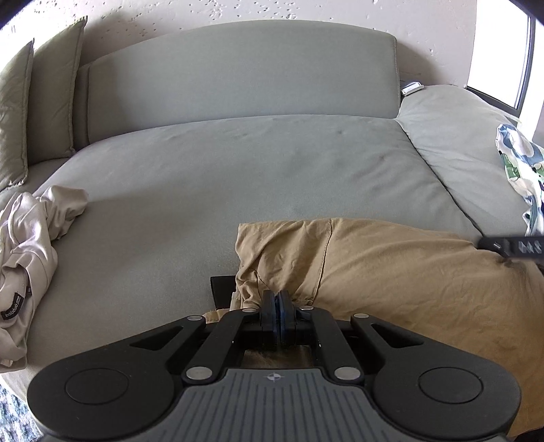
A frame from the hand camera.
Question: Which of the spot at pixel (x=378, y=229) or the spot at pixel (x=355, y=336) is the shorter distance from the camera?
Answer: the spot at pixel (x=355, y=336)

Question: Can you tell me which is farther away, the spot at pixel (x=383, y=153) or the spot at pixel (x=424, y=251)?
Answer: the spot at pixel (x=383, y=153)

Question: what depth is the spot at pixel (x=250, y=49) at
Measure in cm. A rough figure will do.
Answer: around 48 cm

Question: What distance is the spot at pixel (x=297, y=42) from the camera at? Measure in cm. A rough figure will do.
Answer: around 47 cm

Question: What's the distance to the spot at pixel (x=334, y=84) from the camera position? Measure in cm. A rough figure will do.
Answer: around 50 cm

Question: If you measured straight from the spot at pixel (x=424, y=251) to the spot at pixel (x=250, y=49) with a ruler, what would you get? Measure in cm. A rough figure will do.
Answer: around 58 cm

